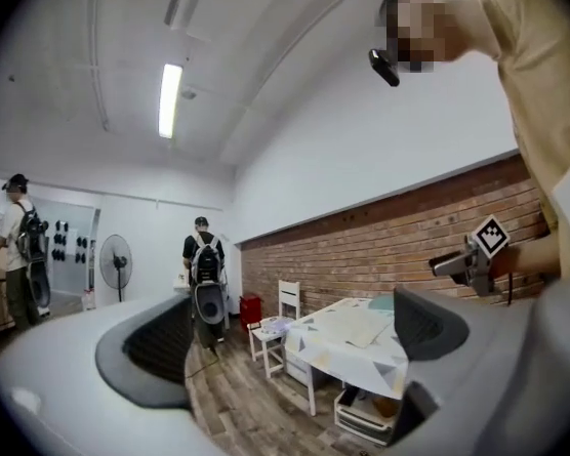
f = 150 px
How much distance lies between the point at (301, 76) and the point at (188, 185), point to point?
A. 12.0 m
B. 2.6 m
C. 5.6 m
D. 25.8 m
B. 2.6 m
How far are the point at (325, 190) and the point at (375, 335) from each other?
A. 0.2 m
B. 0.5 m
C. 1.0 m
D. 0.1 m
C. 1.0 m
Checking: how far is the point at (188, 185) from my camera right now?
A. 4.8 m
B. 2.6 m
B. 2.6 m
Is the point at (248, 216) further away from the camera than the point at (301, 76)?
A. No
B. Yes
B. Yes
In this photo, does the point at (325, 190) lie less than 0.7 m from the point the shot was taken from?
A. No
B. Yes
A. No
What's the distance from my viewpoint to the point at (375, 335)?
A. 0.5 m
B. 1.0 m
A. 0.5 m
